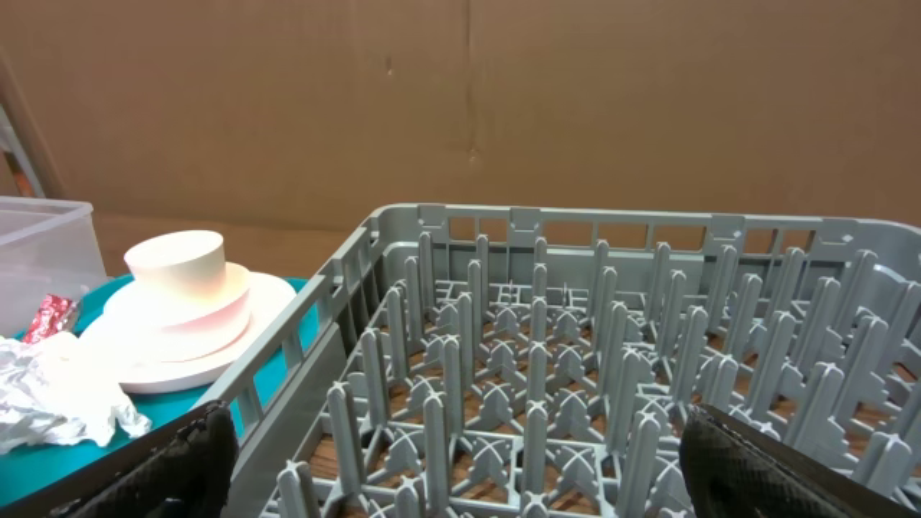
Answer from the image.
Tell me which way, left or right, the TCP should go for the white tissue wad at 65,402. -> left
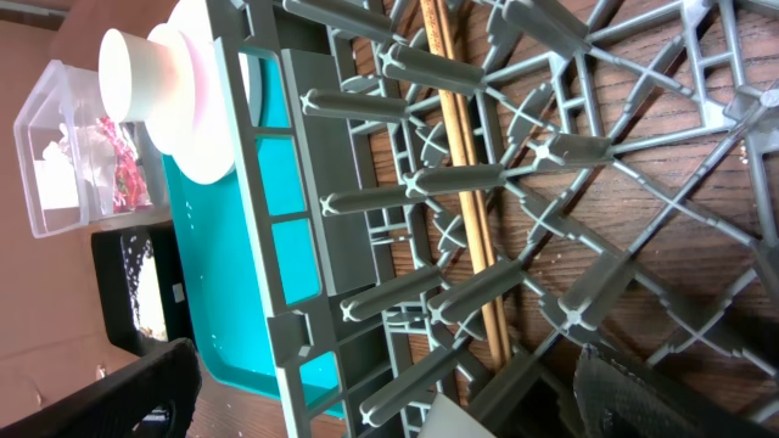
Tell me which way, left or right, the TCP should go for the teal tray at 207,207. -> left
